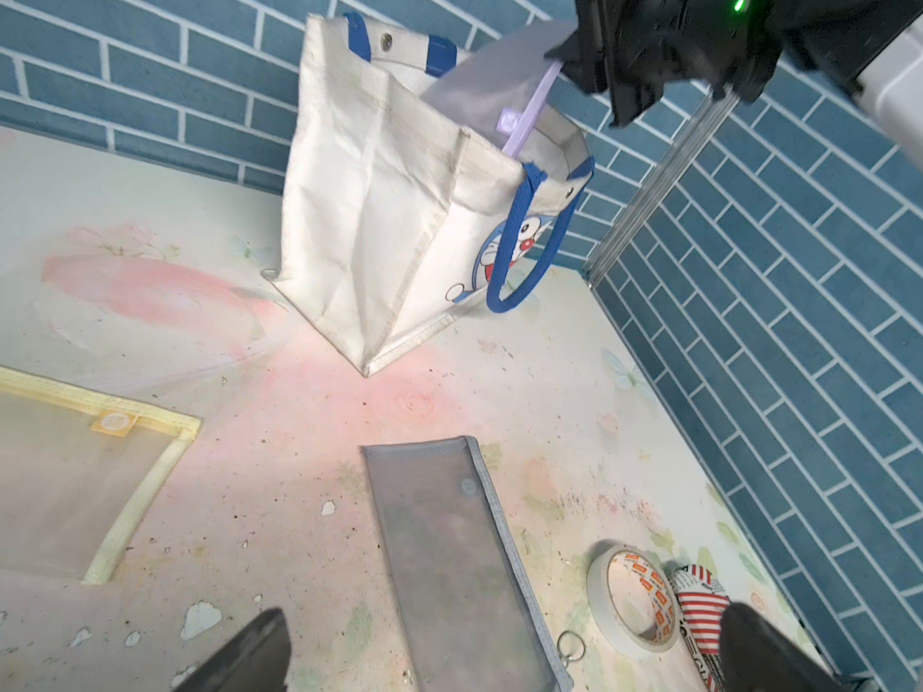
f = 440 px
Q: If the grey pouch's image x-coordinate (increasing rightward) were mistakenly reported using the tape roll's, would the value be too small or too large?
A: too large
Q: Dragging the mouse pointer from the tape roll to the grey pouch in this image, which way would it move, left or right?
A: left
